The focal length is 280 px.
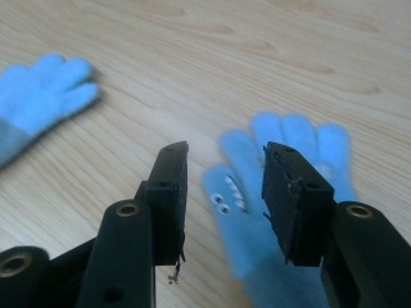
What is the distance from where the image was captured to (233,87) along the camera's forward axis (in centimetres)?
19.9

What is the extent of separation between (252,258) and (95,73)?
176 millimetres

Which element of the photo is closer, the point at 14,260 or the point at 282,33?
the point at 14,260

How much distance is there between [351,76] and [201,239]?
0.500 feet

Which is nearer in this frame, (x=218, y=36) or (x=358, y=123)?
(x=358, y=123)

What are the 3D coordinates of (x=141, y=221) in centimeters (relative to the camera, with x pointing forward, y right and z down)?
(6.7, -1.5, 1.6)

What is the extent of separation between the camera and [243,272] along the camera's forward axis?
0.433 ft

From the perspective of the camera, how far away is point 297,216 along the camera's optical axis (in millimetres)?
76

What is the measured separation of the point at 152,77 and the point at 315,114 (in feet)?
0.390

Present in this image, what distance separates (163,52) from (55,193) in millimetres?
132

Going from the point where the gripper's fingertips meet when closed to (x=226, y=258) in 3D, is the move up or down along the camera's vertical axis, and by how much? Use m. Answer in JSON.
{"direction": "down", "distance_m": 0.048}

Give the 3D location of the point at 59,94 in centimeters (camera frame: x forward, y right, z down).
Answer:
(19.1, -10.2, -4.2)

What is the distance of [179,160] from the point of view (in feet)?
0.297

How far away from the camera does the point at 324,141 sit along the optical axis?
165 mm

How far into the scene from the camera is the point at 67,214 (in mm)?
161

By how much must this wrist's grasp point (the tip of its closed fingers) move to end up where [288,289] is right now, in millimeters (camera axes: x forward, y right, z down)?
(13, 31, 54)

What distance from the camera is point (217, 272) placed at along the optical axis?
0.142 metres

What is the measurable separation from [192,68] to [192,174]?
0.088 metres

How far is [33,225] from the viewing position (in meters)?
0.160

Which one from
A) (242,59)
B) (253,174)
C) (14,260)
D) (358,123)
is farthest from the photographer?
(242,59)

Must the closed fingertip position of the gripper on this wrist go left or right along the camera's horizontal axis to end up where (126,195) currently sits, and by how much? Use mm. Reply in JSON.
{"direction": "left", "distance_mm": 53}

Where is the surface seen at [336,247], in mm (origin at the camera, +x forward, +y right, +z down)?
(67, 31, 22)

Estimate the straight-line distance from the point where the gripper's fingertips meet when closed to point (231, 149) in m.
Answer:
0.058

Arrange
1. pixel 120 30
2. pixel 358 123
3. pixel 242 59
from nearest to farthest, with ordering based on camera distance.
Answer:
pixel 358 123, pixel 242 59, pixel 120 30

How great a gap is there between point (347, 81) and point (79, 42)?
0.215m

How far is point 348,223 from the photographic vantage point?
0.067 meters

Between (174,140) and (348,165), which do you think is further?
(174,140)
